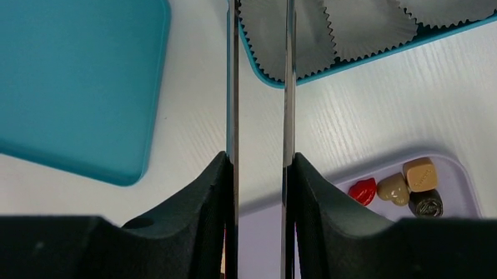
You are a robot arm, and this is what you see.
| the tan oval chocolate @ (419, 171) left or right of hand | right |
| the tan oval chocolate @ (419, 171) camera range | 11 inches |
